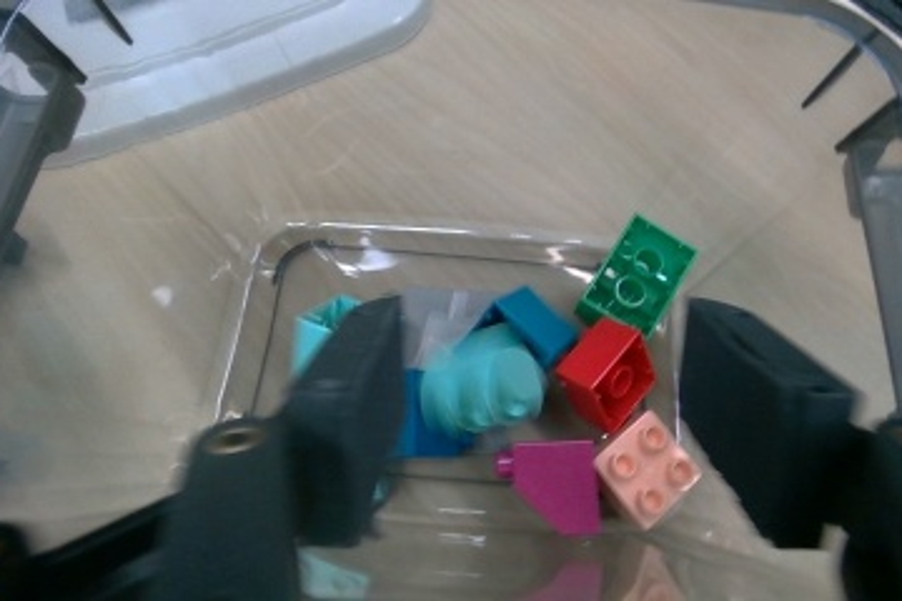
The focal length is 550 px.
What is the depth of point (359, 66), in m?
0.292
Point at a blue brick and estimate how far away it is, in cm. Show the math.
Position in the image: (534, 324)
Endpoints: (495, 302), (567, 348)
Apparent span = √((567 - 495)² + (348 - 302)²) = 85 px
Actual span ≈ 3.5 cm
Depth = focal length × actual span / apparent span = 550 × 3.5 / 85 = 22.6 cm
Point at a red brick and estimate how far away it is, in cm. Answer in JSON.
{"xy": [607, 371], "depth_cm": 20.3}
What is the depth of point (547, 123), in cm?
28.7
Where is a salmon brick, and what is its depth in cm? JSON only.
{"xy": [647, 467], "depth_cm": 20.3}
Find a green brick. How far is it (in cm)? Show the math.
Position in the image: (640, 271)
Endpoints: (617, 317), (668, 231)
Apparent span = √((668 - 617)² + (317 - 231)²) = 100 px
Actual span ≈ 4.4 cm
Depth = focal length × actual span / apparent span = 550 × 4.4 / 100 = 24.2 cm
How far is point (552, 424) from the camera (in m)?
0.231
